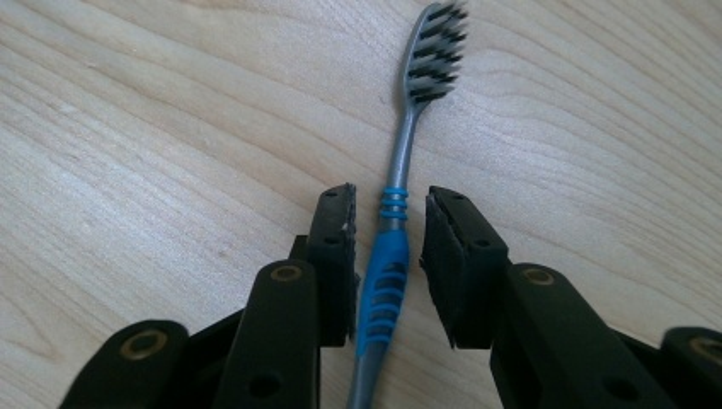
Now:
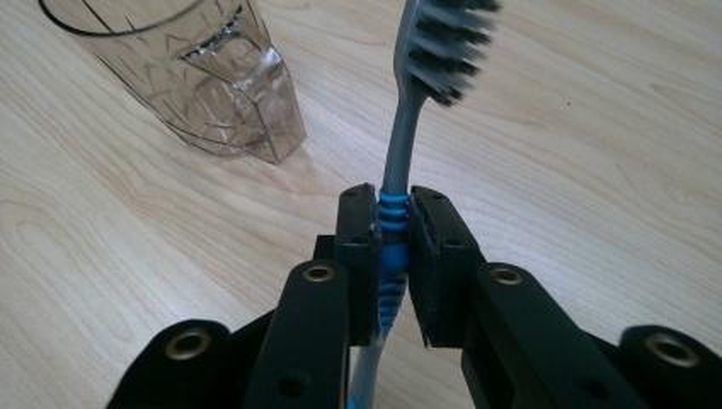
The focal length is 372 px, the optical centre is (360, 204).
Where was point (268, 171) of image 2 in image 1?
out of view
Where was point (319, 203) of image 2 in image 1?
[240, 27]
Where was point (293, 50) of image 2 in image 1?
out of view
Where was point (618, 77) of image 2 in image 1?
out of view
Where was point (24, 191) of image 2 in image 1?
out of view
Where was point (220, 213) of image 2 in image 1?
[51, 39]
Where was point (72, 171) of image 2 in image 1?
out of view
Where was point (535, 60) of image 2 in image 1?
out of view
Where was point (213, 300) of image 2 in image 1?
[63, 197]
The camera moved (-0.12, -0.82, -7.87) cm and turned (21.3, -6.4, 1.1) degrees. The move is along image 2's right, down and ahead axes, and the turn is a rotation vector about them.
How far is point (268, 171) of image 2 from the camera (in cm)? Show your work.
Match in image 1: out of view, so can't triangulate
Estimated depth: about 21.8 cm
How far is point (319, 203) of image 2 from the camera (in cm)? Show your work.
Match in image 1: (240, 27)
Lens distortion: small
Corrected for the turn = (240, 27) rotated by (-21.3, 6.4, -1.1) degrees = (292, 181)
Disparity in x = 292 - 319 = -27 px
Pixels from centre = 292 - 360 = -68 px
Depth = (focal length * move right - pixels from centre * move ahead) / disparity = (372 * (-0.12) - (-68) * (-7.87)) / (-27) = (-44.64 - 535.16) / (-27) = -579.8 / (-27) = 21.5 cm
